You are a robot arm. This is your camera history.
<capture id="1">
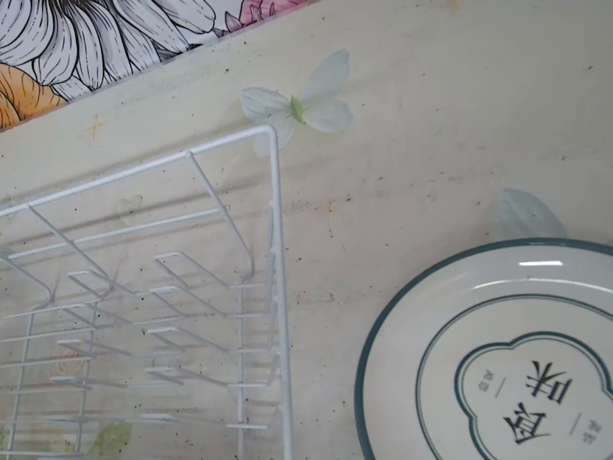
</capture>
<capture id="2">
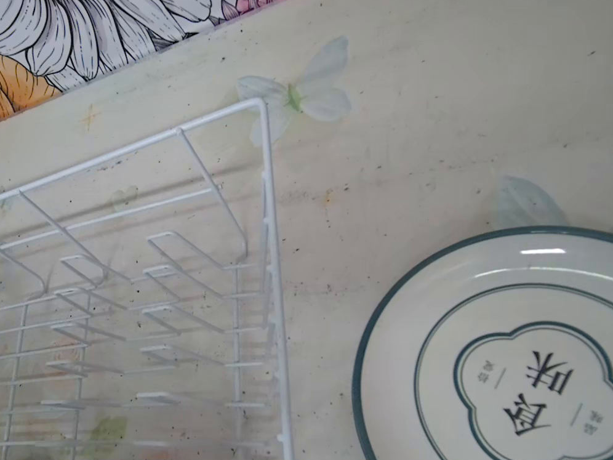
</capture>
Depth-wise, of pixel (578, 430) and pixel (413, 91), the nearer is pixel (578, 430).
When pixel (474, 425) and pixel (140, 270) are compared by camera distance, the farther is pixel (140, 270).
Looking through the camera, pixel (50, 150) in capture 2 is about 0.47 m away.
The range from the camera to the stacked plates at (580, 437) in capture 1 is 0.24 m.
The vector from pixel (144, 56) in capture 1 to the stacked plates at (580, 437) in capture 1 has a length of 0.52 m.
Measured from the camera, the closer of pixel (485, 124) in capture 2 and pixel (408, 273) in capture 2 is pixel (408, 273) in capture 2.
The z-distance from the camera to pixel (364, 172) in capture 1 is 0.36 m.
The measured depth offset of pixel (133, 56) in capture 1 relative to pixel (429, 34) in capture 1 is 0.10 m.
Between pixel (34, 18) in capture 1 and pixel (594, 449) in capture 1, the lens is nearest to pixel (594, 449) in capture 1.
